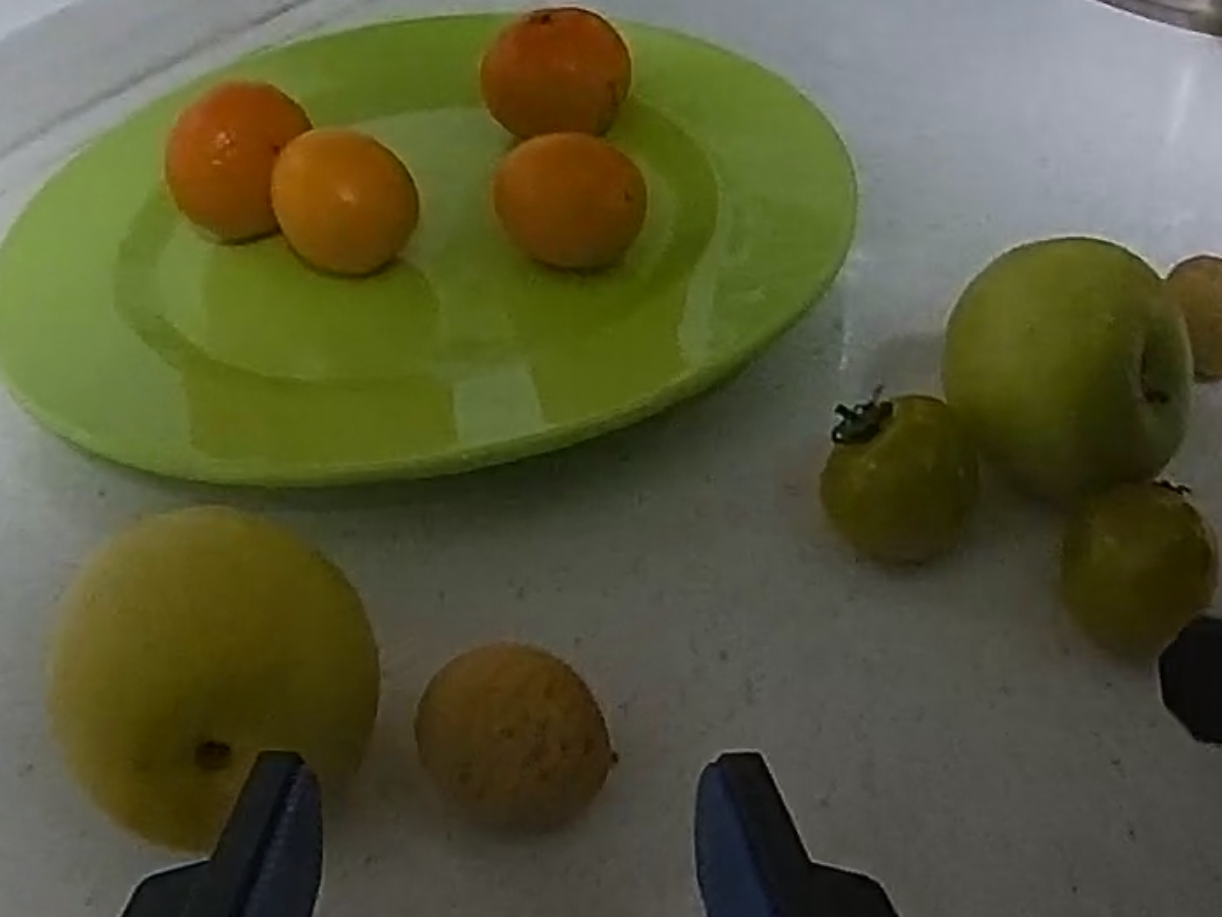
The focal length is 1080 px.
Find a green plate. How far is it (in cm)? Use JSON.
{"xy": [172, 355], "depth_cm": 23.4}
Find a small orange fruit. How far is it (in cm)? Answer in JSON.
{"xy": [572, 197], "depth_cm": 23.6}
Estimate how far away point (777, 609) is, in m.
0.182
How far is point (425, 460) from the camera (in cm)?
18.7
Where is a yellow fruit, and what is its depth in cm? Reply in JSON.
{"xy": [504, 726], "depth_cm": 14.7}
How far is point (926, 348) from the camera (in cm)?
22.6
